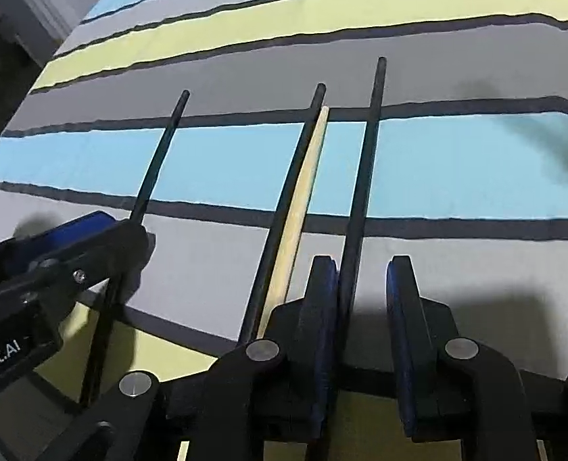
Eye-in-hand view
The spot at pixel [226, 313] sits 5.9 inches from the camera.
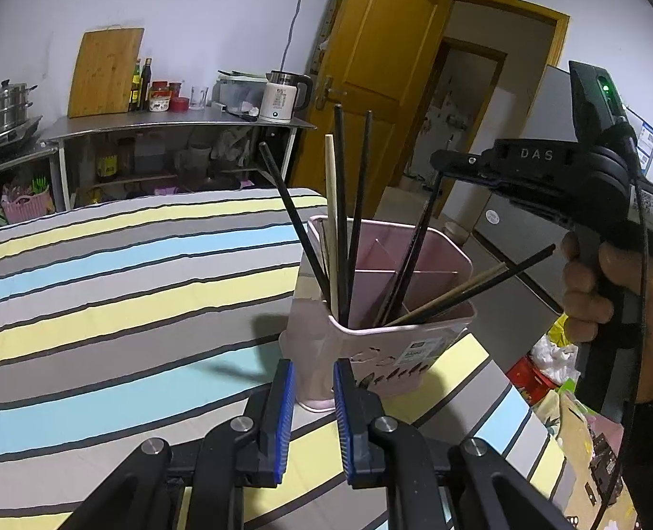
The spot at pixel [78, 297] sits 9.7 inches from the camera.
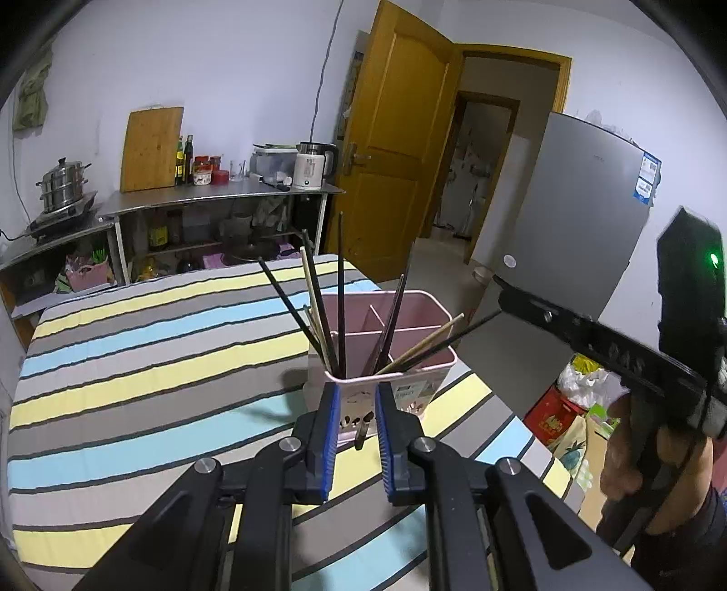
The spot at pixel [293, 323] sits 17.9 inches from the camera.
